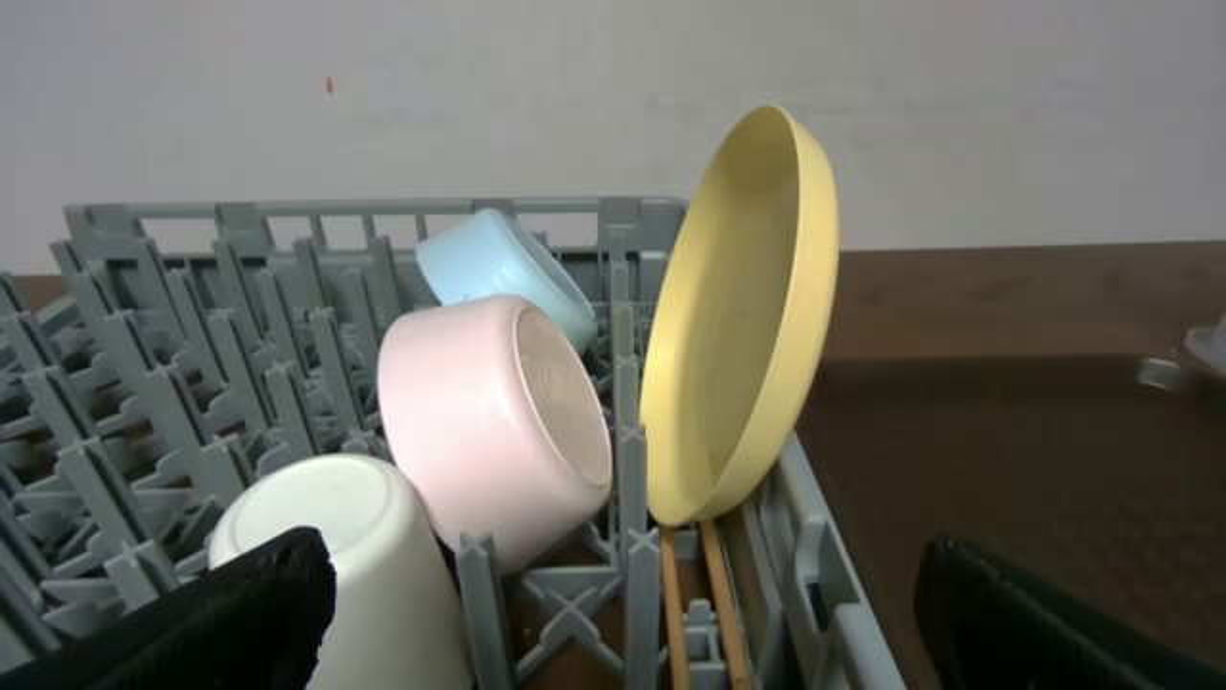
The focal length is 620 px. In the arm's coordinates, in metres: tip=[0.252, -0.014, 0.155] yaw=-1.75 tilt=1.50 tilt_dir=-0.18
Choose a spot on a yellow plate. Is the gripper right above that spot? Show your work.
Yellow plate: at (748, 296)
Spot straight below the gripper: below the image
Error right in the image ≈ 0.065 m
Error up in the image ≈ 0.217 m
Image right, in the arm's axes = (cos(yaw), sin(yaw)) = (cos(-1.75), sin(-1.75)) = (-0.178, -0.984)
Image up, in the arm's axes = (-sin(yaw), cos(yaw)) = (0.984, -0.178)
Move = error right * image right + error up * image up = 0.065 * (-0.178, -0.984) + 0.217 * (0.984, -0.178) = (0.202, -0.103) m
Goal = tip + move = (0.252, -0.014) + (0.202, -0.103) = (0.454, -0.117) m
Length of the move = sqrt(0.202^2 + (-0.103)^2) = 0.227 m
Lined up (within 0.02 m)? 0.227 >= 0.02, so no
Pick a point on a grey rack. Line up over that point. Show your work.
Grey rack: at (236, 380)
Spot straight below the gripper: below the image
Error right in the image ≈ -0.222 m
Error up in the image ≈ 0.233 m
Image right, in the arm's axes = (cos(yaw), sin(yaw)) = (cos(-1.75), sin(-1.75)) = (-0.178, -0.984)
Image up, in the arm's axes = (-sin(yaw), cos(yaw)) = (0.984, -0.178)
Move = error right * image right + error up * image up = -0.222 * (-0.178, -0.984) + 0.233 * (0.984, -0.178) = (0.269, 0.177) m
Goal = tip + move = (0.252, -0.014) + (0.269, 0.177) = (0.521, 0.163) m
Length of the move = sqrt(0.269^2 + 0.177^2) = 0.322 m
Lined up already (within 0.02 m)? 0.322 >= 0.02, so no
